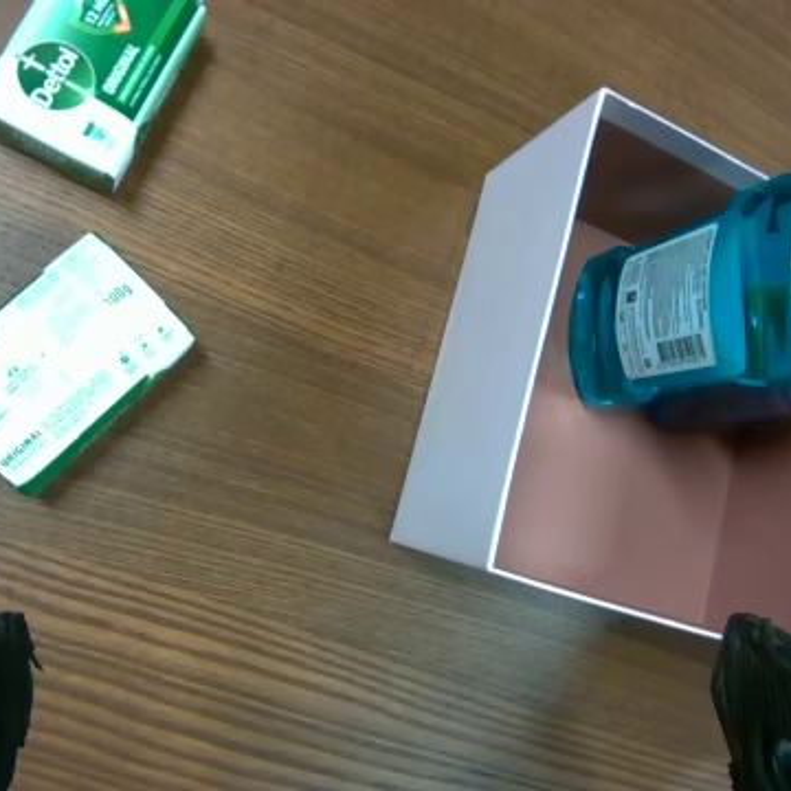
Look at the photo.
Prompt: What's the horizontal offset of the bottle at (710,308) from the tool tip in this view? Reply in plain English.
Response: Best guess: 0.129 meters right.

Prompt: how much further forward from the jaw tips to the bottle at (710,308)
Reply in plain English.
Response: Still 0.191 meters.

